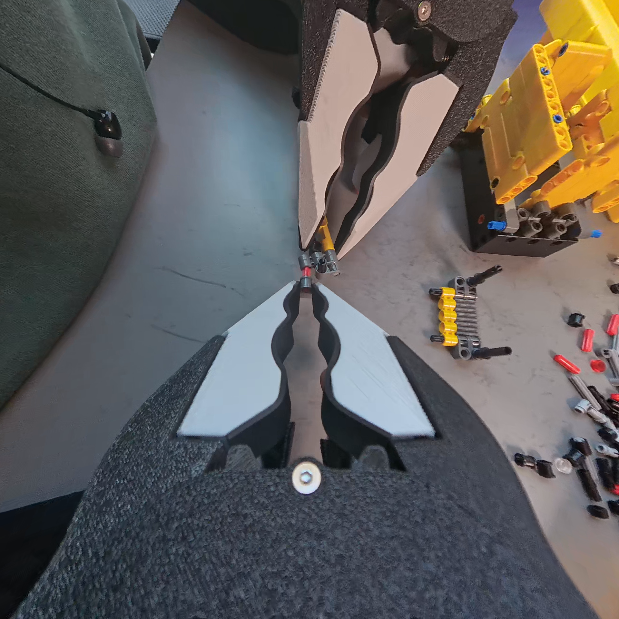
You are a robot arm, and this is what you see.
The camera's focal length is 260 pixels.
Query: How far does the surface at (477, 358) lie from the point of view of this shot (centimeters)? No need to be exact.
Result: roughly 16 centimeters
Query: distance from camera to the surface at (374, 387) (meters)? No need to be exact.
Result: roughly 0.08 meters
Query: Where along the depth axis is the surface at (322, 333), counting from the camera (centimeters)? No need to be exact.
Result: roughly 11 centimeters
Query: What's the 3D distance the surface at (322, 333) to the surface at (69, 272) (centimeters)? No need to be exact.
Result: roughly 15 centimeters
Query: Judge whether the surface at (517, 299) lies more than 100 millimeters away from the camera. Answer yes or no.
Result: yes
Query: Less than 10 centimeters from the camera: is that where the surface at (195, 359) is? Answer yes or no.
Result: yes
